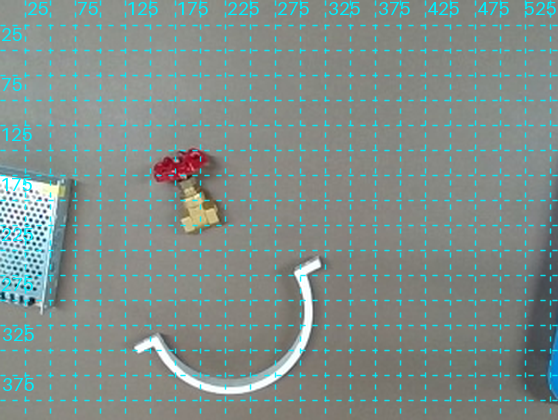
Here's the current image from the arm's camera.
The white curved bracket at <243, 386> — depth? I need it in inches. 23.9
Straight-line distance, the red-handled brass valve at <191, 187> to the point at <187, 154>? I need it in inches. 1.2
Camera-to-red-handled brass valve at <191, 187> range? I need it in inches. 23.4
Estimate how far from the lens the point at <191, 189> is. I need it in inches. 23.4
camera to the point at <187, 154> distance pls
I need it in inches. 22.9
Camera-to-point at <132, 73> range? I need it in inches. 24.1
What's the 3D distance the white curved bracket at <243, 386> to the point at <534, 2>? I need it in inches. 17.6
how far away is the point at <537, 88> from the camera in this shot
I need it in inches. 24.2
